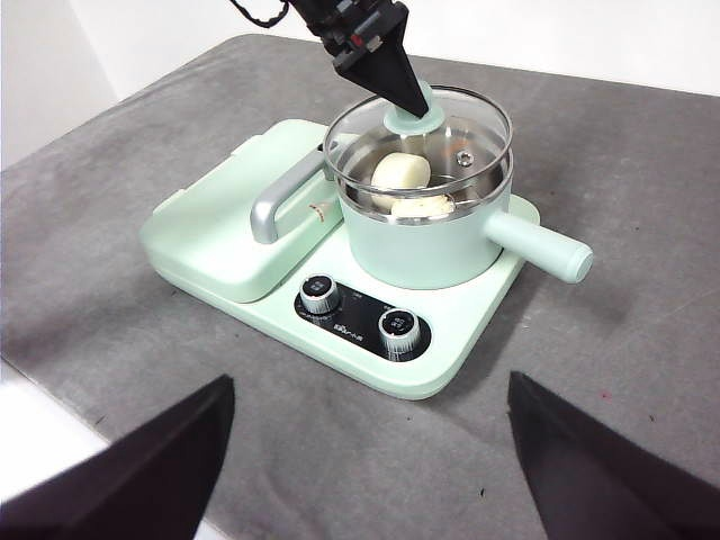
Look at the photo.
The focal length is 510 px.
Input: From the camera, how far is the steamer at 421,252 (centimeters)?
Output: 42.3cm
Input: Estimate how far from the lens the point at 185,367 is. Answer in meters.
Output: 0.498m
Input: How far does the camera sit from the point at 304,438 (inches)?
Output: 16.9in
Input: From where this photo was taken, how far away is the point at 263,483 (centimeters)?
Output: 40.8cm
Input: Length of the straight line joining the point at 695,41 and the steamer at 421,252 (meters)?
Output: 0.553m
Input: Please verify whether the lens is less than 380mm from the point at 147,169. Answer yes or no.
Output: no
